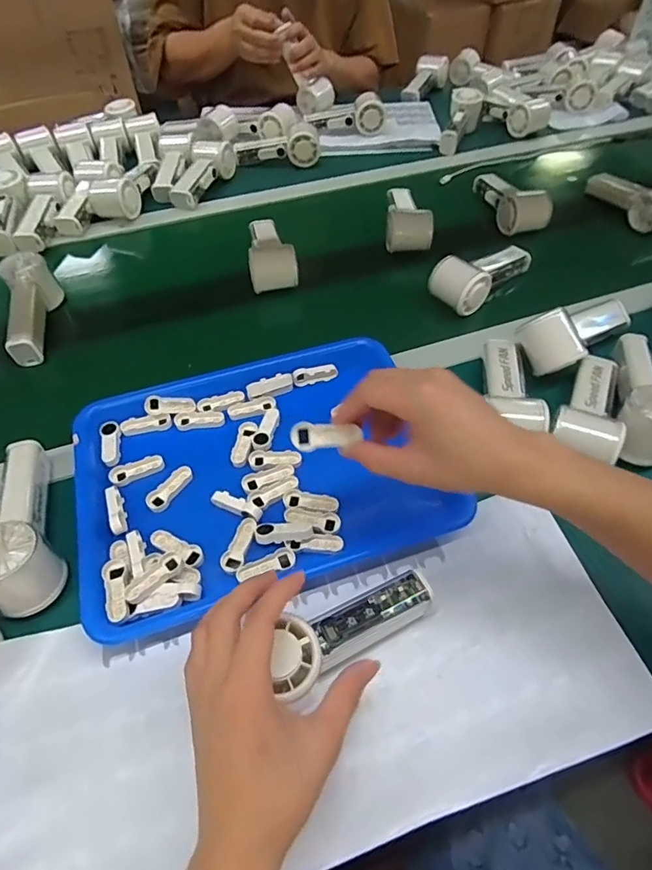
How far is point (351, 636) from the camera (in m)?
0.34
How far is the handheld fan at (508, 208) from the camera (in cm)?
74.4
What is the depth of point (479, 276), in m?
0.61
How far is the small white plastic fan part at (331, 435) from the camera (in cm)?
35.7
